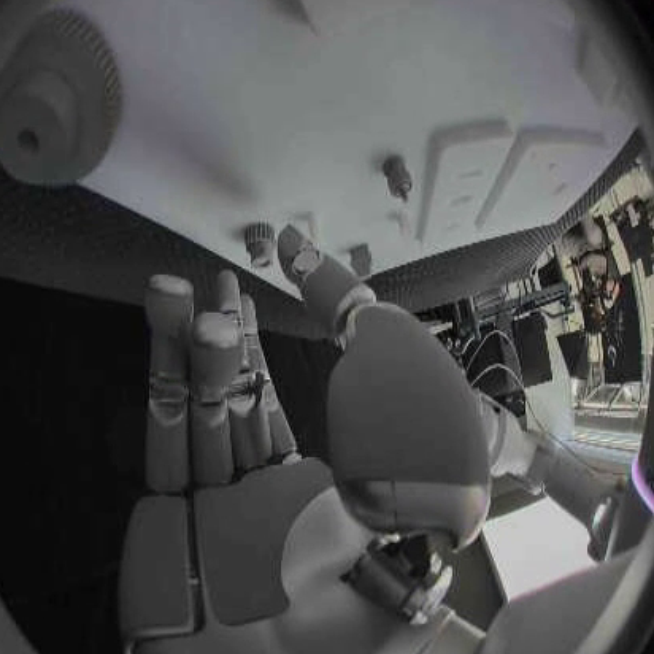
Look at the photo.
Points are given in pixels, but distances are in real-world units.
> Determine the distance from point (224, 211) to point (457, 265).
0.336 meters or so.
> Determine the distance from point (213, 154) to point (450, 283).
0.446 meters or so.
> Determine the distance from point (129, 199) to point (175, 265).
0.079 meters or so.
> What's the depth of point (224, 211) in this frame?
Looks like 0.115 meters.
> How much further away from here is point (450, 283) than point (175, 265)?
My estimate is 0.254 meters.
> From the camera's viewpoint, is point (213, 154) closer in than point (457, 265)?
Yes.
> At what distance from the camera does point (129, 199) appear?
I'd estimate 0.075 meters.
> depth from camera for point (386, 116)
About 0.082 meters.
